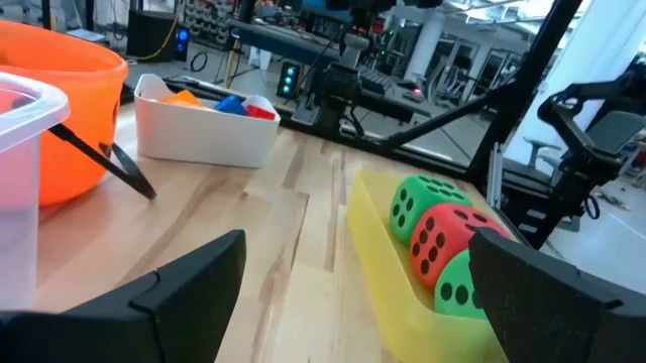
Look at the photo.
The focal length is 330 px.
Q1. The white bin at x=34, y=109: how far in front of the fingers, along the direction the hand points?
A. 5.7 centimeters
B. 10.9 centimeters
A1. A

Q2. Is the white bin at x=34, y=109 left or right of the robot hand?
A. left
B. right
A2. A

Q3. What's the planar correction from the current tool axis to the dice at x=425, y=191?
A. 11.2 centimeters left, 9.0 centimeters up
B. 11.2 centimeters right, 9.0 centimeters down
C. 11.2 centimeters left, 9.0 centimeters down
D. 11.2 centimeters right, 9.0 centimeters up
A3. B

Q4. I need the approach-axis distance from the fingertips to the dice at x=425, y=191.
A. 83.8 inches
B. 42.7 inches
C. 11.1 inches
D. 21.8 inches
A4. C

